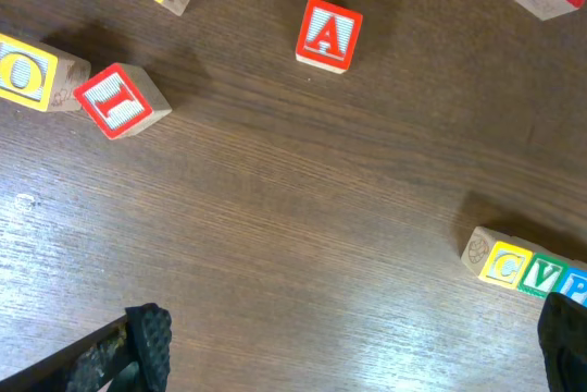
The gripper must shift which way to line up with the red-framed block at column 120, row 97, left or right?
The answer is left.

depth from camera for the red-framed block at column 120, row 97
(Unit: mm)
Looks like 185mm.

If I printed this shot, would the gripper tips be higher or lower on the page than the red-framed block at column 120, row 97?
The gripper tips are lower in the shot.

